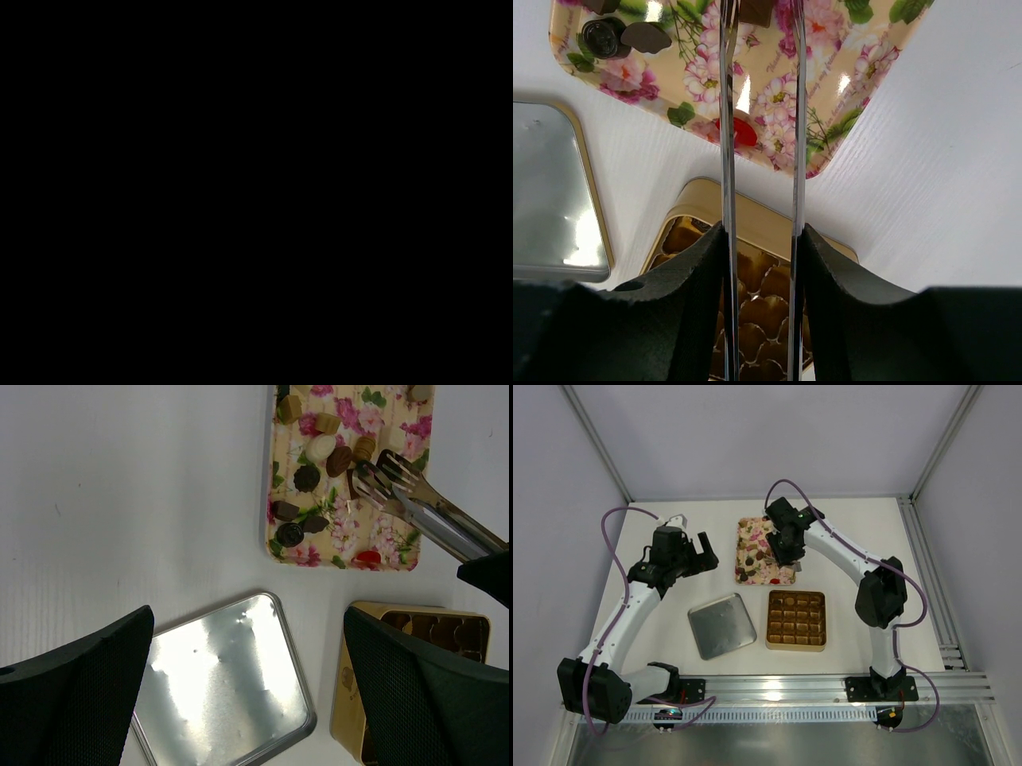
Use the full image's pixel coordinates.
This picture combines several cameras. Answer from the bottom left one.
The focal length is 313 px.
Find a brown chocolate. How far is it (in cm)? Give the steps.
Pixel: (340, 459)
Endpoints: (328, 475), (348, 448)
Size in pixels = √((348 - 328)² + (475 - 448)²) = 34 px
Actual size ≈ 3.6 cm
Depth = focal length × actual size / size in pixels = 313 × 3.6 / 34 = 33.1 cm
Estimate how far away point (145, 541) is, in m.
0.299
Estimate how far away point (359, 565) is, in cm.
37.0
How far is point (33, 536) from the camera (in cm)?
26.8
